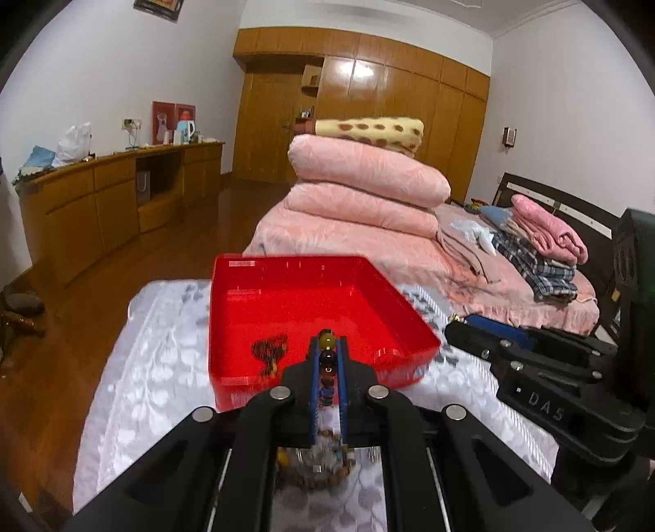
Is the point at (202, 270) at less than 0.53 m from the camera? no
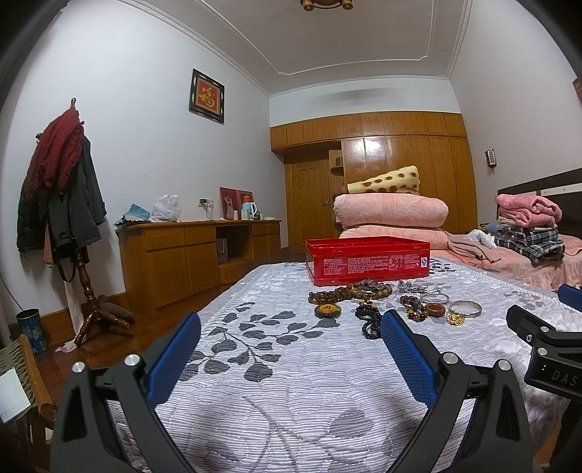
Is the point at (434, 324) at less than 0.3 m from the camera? yes
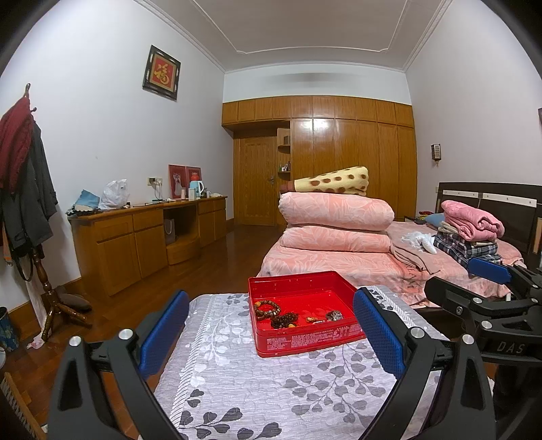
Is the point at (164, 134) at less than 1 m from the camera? no
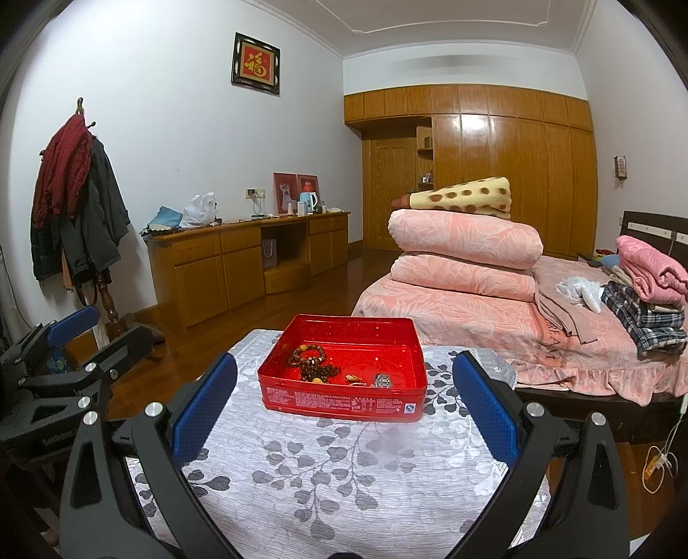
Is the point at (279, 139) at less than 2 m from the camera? no
